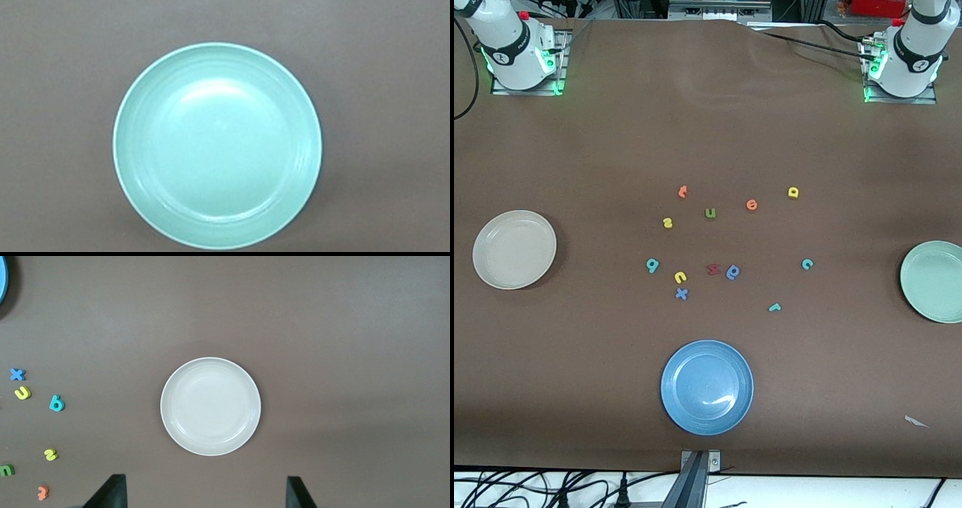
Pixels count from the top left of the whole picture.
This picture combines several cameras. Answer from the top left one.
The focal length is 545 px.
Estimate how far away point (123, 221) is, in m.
0.56
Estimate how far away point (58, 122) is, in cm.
53.5
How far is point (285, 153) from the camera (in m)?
0.53
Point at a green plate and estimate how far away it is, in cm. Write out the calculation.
Location: (217, 146)
Opposite edges: (112, 147), (323, 147)
Size in pixels = 323 - 112 = 211 px
Physical size ~ 20.0 cm
Depth = focal length * physical size / size in pixels = 545 * 20.0 / 211 = 51.7 cm
